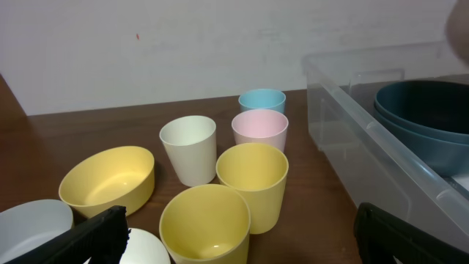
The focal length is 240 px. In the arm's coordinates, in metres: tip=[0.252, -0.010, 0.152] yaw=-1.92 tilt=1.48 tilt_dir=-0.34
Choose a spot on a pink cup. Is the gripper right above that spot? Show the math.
Pink cup: pixel (259, 125)
Going straight down, the gripper lands: below the image
Gap right in the image ≈ 0.029 m
Gap up in the image ≈ 0.247 m
Image right, in the arm's axes = (cos(yaw), sin(yaw)) = (cos(-1.92), sin(-1.92)) = (-0.342, -0.940)
Image up, in the arm's axes = (-sin(yaw), cos(yaw)) = (0.940, -0.342)
Move = gap right × image right + gap up × image up = 0.029 × (-0.342, -0.940) + 0.247 × (0.940, -0.342) = (0.222, -0.112) m
Target = tip + move = (0.252, -0.010) + (0.222, -0.112) = (0.474, -0.122) m
Length of the move = √(0.222² + (-0.112)²) = 0.249 m
Lined up (within 0.02 m)? 0.249 ≥ 0.02, so no
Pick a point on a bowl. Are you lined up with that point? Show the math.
Bowl: pixel (110, 180)
Going straight down, the gripper lands: below the image
Gap right in the image ≈ -0.207 m
Gap up in the image ≈ 0.213 m
Image right, in the arm's axes = (cos(yaw), sin(yaw)) = (cos(-1.92), sin(-1.92)) = (-0.342, -0.940)
Image up, in the arm's axes = (-sin(yaw), cos(yaw)) = (0.940, -0.342)
Move = gap right × image right + gap up × image up = -0.207 × (-0.342, -0.940) + 0.213 × (0.940, -0.342) = (0.271, 0.122) m
Target = tip + move = (0.252, -0.010) + (0.271, 0.122) = (0.523, 0.112) m
Length of the move = √(0.271² + 0.122²) = 0.297 m
Lined up (within 0.02 m)? 0.297 ≥ 0.02, so no
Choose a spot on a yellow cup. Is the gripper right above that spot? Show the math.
Yellow cup: pixel (253, 163)
Going straight down, the gripper lands: below the image
Gap right in the image ≈ 0.015 m
Gap up in the image ≈ 0.167 m
Image right, in the arm's axes = (cos(yaw), sin(yaw)) = (cos(-1.92), sin(-1.92)) = (-0.342, -0.940)
Image up, in the arm's axes = (-sin(yaw), cos(yaw)) = (0.940, -0.342)
Move = gap right × image right + gap up × image up = 0.015 × (-0.342, -0.940) + 0.167 × (0.940, -0.342) = (0.152, -0.071) m
Target = tip + move = (0.252, -0.010) + (0.152, -0.071) = (0.404, -0.081) m
Length of the move = √(0.152² + (-0.071)²) = 0.168 m
Lined up (within 0.02 m)? 0.168 ≥ 0.02, so no
